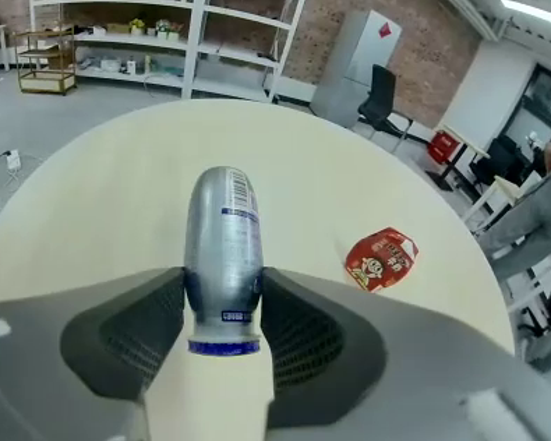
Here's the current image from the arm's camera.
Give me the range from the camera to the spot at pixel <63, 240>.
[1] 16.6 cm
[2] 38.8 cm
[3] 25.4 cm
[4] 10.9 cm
1

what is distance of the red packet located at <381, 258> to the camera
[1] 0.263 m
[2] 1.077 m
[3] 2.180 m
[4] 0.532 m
1

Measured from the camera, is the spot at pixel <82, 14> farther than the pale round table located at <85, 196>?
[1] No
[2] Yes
2

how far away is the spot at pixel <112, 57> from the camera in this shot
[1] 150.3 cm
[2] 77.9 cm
1

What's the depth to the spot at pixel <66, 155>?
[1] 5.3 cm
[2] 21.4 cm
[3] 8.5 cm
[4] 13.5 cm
2

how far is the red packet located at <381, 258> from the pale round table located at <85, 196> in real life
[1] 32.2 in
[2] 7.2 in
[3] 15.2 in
3

